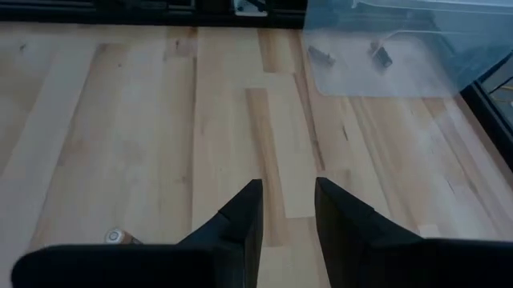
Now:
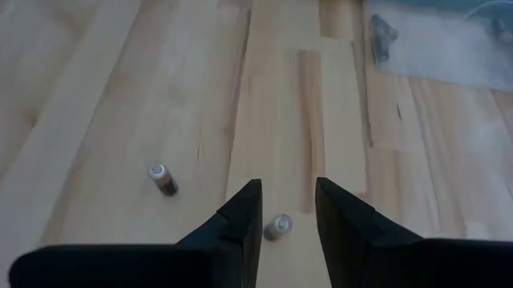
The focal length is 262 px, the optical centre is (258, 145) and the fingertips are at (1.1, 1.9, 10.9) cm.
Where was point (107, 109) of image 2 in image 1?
[62, 179]
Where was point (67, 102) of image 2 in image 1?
[20, 178]
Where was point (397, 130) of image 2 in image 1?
[344, 148]
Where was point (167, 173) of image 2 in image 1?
[126, 236]
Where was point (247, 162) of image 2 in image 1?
[207, 205]
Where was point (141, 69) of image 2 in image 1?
[94, 133]
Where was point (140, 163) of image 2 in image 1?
[100, 228]
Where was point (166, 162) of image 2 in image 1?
[126, 222]
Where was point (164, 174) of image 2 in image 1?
[122, 239]
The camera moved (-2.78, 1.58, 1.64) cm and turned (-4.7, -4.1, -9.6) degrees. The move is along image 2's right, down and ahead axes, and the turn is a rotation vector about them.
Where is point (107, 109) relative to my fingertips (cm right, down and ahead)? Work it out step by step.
Same point in image 1: (62, 179)
Lens distortion: small
Corrected for the turn = (62, 179) rotated by (4.7, 4.1, 9.6) degrees = (89, 126)
Parallax in x = 89 - 107 = -18 px
Pixels from centre = 89 - 258 = -169 px
Depth = (focal length * move right - pixels from centre * move ahead) / parallax = (262 * (-2.78) - (-169) * 1.64) / (-18) = (-728.36 - (-277.16)) / (-18) = -451.2 / (-18) = 25.1 cm
Right of the camera = (x - centre x) * depth / focal length = (107 - 258) * 25.1 / 262 = -14.5 cm
Down from the camera = (y - centre y) * depth / focal length = (109 - 145) * 25.1 / 262 = -3.4 cm
Offset = (right, down, depth) - fingertips = (-14.5, -3.4, 25.1) - (1.1, 1.9, 10.9) = (-15.6, -5.3, 14.2) cm
Between the fingers? no
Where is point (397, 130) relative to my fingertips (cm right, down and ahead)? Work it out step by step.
Same point in image 1: (344, 148)
Lens distortion: small
Corrected for the turn = (344, 148) rotated by (4.7, 4.1, 9.6) degrees = (365, 143)
Parallax in x = 365 - 397 = -32 px
Pixels from centre = 365 - 258 = 107 px
Depth = (focal length * move right - pixels from centre * move ahead) / parallax = (262 * (-2.78) - 107 * 1.64) / (-32) = (-728.36 - 175.48) / (-32) = -903.84 / (-32) = 28.2 cm
Right of the camera = (x - centre x) * depth / focal length = (397 - 258) * 28.2 / 262 = 15.0 cm
Down from the camera = (y - centre y) * depth / focal length = (130 - 145) * 28.2 / 262 = -1.6 cm
Offset = (right, down, depth) - fingertips = (15.0, -1.6, 28.2) - (1.1, 1.9, 10.9) = (13.9, -3.5, 17.3) cm
Between the fingers? no
